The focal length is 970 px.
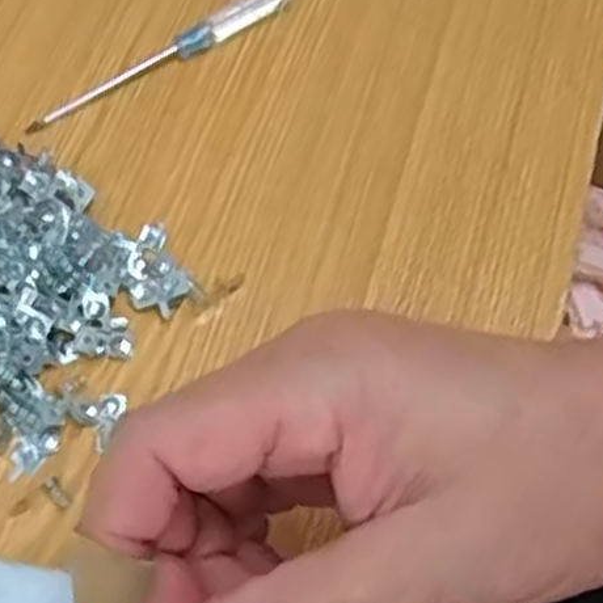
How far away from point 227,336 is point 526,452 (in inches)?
6.00

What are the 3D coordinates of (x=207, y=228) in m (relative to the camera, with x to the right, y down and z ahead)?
(-0.034, -0.026, 0.353)

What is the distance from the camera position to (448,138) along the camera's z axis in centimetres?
37.9

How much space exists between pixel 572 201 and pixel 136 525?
0.763 ft

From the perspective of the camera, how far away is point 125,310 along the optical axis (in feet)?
1.09

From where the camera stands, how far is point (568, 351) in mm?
222

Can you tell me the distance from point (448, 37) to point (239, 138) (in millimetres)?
98

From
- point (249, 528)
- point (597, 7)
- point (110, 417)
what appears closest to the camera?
point (249, 528)

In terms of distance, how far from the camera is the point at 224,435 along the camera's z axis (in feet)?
0.64

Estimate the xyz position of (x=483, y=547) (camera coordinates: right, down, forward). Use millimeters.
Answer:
(36, 49, 195)

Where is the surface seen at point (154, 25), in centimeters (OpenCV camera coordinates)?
(-6.2, -11.5, 40.3)

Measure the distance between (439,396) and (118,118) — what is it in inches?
8.75

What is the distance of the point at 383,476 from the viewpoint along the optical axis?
19.8cm

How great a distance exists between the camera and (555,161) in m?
0.38

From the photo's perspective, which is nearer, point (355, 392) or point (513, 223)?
point (355, 392)

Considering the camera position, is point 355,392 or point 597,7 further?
point 597,7

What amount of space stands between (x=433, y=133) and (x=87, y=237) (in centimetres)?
13.8

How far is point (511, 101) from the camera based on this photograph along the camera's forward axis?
388mm

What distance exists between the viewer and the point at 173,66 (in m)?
0.39

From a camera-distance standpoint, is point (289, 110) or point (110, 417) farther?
point (289, 110)

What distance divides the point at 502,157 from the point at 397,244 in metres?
0.06

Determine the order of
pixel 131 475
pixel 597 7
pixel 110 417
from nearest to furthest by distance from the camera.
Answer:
pixel 131 475 < pixel 110 417 < pixel 597 7

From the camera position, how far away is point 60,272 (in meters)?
0.33
